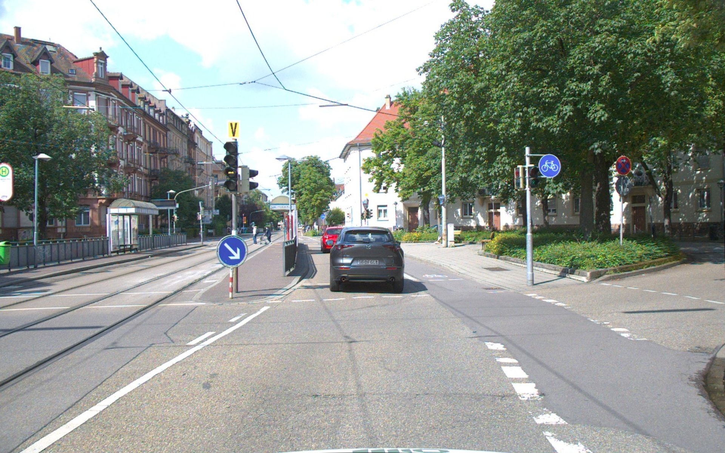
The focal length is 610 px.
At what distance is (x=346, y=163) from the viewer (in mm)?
77759

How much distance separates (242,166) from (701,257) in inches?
745

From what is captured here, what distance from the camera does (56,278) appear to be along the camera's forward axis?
20.0 meters

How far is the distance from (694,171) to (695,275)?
3443cm

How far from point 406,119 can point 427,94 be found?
1576 inches

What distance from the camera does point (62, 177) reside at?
48.8 metres

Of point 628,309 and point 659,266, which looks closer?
point 628,309

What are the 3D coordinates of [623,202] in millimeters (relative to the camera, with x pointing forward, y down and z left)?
(52943, -1718, -22125)

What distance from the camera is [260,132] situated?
13.8 meters

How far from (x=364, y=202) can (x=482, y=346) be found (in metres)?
57.3

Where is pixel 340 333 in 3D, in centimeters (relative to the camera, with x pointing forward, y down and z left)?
(879, 152, 40)

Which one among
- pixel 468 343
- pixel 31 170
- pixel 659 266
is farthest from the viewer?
pixel 31 170

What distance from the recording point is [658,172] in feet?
138

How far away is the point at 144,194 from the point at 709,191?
210 feet

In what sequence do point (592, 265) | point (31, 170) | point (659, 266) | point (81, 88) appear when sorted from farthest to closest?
point (81, 88) → point (31, 170) → point (659, 266) → point (592, 265)

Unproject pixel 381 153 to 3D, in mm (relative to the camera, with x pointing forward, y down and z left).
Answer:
(68961, -7463, -1448)

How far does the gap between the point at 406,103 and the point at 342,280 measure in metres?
48.5

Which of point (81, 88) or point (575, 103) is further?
point (81, 88)

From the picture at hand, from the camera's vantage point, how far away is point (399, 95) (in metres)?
62.3

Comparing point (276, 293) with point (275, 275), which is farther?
point (275, 275)

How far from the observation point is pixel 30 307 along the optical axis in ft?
40.7

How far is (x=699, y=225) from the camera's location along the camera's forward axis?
46329 mm

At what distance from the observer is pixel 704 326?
8.95m
